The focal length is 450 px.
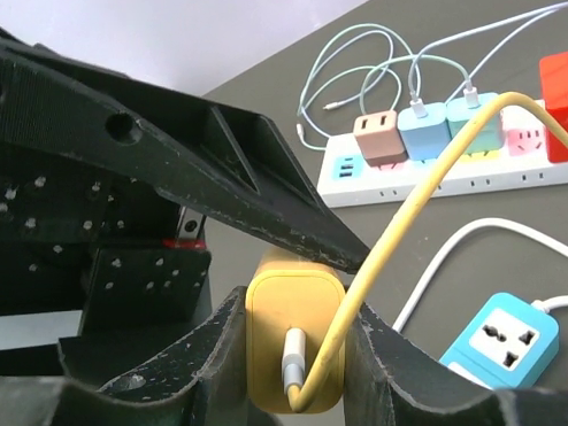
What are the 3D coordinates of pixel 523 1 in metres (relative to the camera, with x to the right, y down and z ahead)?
(0.286, -0.253, 0.531)

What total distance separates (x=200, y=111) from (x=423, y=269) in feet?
0.920

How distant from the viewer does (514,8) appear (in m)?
0.530

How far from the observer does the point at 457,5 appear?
0.587 m

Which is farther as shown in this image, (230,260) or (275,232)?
(230,260)

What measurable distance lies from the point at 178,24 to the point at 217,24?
6.2cm

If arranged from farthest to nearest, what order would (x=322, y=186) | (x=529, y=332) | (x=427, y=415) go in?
(x=322, y=186) > (x=529, y=332) > (x=427, y=415)

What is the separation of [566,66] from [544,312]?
18.4 cm

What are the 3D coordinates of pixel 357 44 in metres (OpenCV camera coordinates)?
(0.103, -0.237, 0.639)

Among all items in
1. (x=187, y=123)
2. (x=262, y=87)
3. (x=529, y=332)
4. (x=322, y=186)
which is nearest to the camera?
(x=187, y=123)

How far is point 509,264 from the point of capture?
348 millimetres

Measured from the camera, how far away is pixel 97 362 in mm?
162

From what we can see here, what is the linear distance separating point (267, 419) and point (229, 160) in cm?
9.4

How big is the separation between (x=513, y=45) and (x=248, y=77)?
1.274ft

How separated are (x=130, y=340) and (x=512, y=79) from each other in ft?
1.493

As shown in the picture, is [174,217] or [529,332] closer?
[174,217]

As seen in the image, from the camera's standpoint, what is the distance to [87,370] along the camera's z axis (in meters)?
0.156

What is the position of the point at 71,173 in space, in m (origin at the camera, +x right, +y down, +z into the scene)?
(-0.069, -0.013, 0.151)

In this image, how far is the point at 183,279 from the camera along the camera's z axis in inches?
7.81

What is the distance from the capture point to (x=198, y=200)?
131 mm

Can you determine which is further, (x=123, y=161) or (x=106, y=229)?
(x=106, y=229)

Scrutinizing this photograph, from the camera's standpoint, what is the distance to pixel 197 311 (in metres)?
0.212

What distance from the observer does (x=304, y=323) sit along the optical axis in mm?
123
